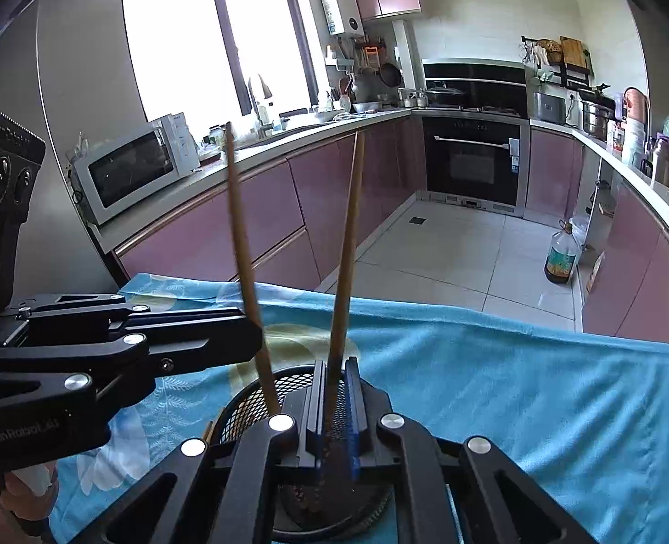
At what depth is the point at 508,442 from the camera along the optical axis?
6.00 inches

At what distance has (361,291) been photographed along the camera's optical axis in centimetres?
146.6

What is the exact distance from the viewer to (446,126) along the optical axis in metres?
1.795

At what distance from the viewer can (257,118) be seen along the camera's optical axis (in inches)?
55.27

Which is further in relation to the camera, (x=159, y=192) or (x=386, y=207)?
(x=386, y=207)

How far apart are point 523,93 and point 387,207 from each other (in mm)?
1569

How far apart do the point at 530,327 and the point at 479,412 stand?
0.108 m

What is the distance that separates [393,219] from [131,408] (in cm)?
196.4

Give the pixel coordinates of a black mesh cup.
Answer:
[243, 406]

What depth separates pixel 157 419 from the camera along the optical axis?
0.218 meters

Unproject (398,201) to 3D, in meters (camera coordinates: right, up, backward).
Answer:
(0.468, 0.521, -2.002)

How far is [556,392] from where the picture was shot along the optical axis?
171 mm

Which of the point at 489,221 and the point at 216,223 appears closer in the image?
the point at 216,223

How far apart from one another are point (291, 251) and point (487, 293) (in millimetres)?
985

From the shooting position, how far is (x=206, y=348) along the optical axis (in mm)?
80

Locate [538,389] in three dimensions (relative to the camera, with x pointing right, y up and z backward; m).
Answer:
(0.177, -0.095, -0.179)

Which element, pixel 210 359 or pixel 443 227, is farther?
pixel 443 227

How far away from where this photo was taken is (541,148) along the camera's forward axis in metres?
1.432
